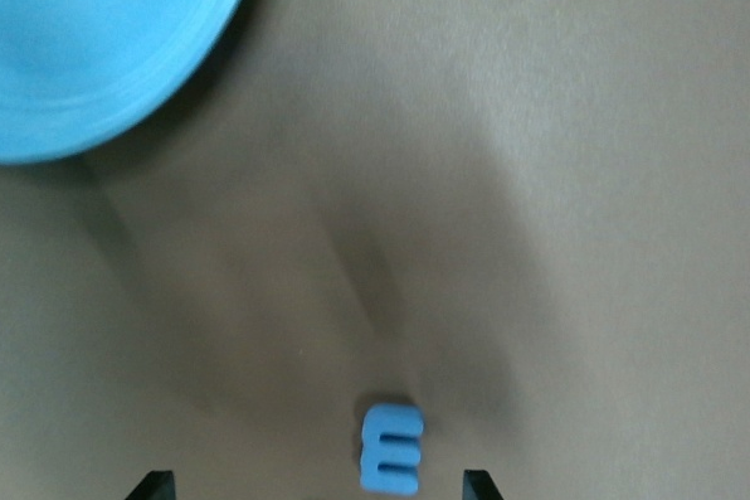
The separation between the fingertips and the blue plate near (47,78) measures 0.167 m.
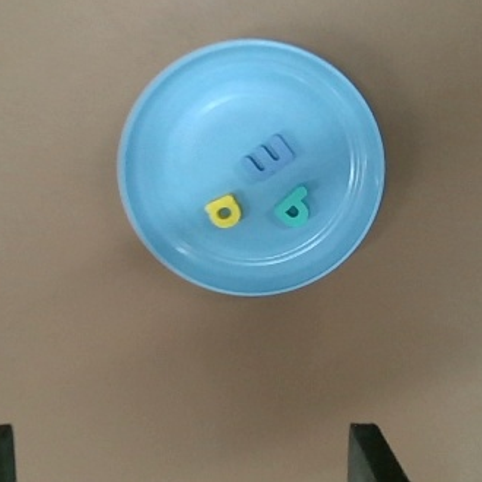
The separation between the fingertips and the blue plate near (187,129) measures 0.299 m.
